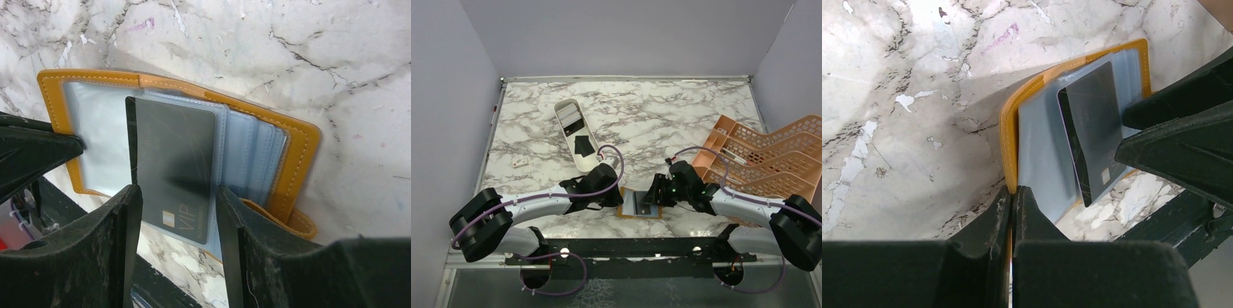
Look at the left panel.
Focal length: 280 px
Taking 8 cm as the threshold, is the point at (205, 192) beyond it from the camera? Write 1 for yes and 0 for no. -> 1
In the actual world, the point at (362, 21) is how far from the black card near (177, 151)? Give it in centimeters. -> ~9.9 cm.
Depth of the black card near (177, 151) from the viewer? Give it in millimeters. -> ~154 mm.
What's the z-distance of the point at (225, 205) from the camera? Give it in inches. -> ~4.5 in.
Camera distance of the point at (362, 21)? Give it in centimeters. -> ~9.7 cm.
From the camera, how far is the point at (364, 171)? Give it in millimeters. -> ~113 mm.
